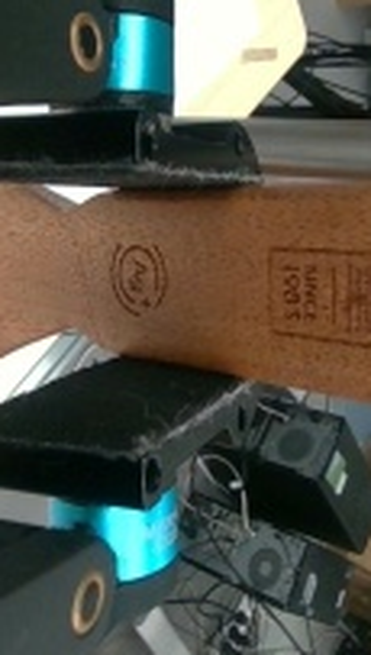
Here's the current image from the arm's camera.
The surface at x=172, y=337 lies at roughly 9.6 cm from the camera.
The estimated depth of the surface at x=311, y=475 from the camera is 159.3 cm.
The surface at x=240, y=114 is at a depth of 65.6 cm.
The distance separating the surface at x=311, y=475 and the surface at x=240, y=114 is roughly 109.5 cm.
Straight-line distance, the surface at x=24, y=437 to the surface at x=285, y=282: 3.4 cm.
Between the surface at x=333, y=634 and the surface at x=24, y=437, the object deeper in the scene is the surface at x=333, y=634.
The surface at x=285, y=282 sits 8.5 cm from the camera.
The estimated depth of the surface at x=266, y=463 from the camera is 167.1 cm.
